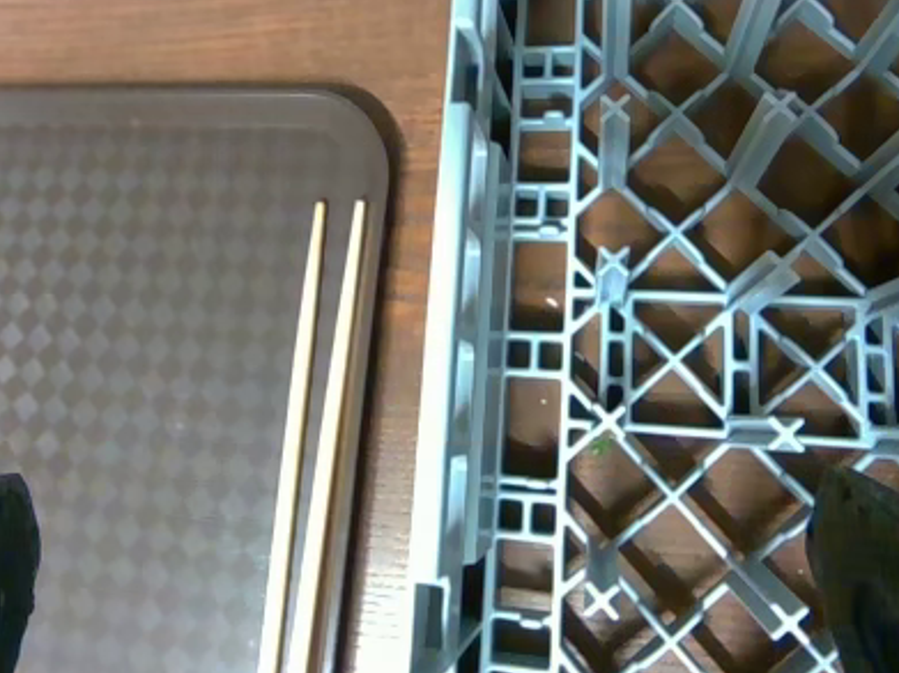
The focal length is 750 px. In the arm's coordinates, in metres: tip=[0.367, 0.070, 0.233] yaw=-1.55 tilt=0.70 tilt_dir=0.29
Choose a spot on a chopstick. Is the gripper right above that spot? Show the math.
Chopstick: pixel (290, 465)
Where the gripper would land: (553, 477)
Offset right in the picture ≈ -0.121 m
Offset up in the picture ≈ 0.004 m
Picture right, in the arm's axes = (cos(yaw), sin(yaw)) = (cos(-1.55), sin(-1.55)) = (0.021, -1.000)
Picture up, in the arm's axes = (-sin(yaw), cos(yaw)) = (1.000, 0.021)
Move = offset right × picture right + offset up × picture up = -0.121 × (0.021, -1.000) + 0.004 × (1.000, 0.021) = (0.001, 0.121) m
Target = tip + move = (0.367, 0.070) + (0.001, 0.121) = (0.368, 0.191) m
Distance to move = √(0.001² + 0.121²) = 0.121 m
Lined up (within 0.02 m)? 0.121 ≥ 0.02, so no
